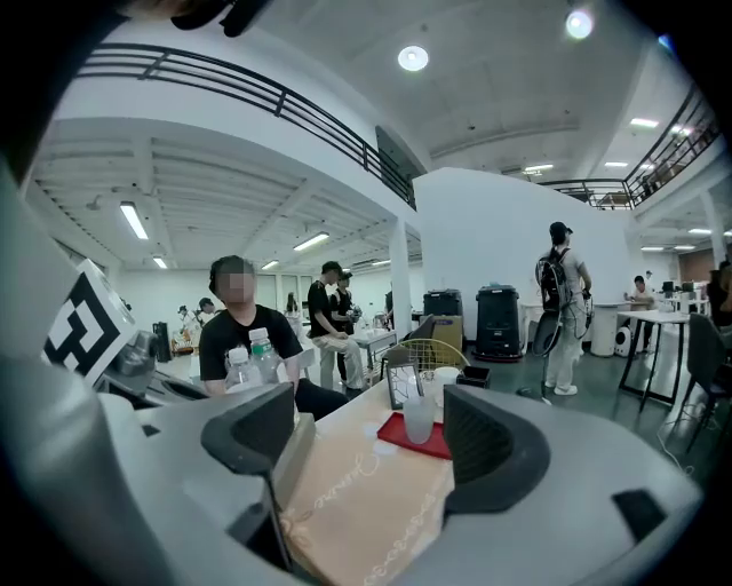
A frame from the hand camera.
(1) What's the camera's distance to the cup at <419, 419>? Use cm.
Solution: The estimated depth of the cup at <419, 419> from the camera is 34.7 cm.
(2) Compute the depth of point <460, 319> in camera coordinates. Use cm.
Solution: Point <460, 319> sits 216.7 cm from the camera.
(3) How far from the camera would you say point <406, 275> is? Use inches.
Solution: Relative to the camera, point <406, 275> sits at a depth of 106.4 in.
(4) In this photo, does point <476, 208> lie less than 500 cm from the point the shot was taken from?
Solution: yes
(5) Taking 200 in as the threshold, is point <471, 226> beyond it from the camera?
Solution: no
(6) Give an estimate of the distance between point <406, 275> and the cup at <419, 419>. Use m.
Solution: The 3D distance between point <406, 275> and the cup at <419, 419> comes to 2.499 m.
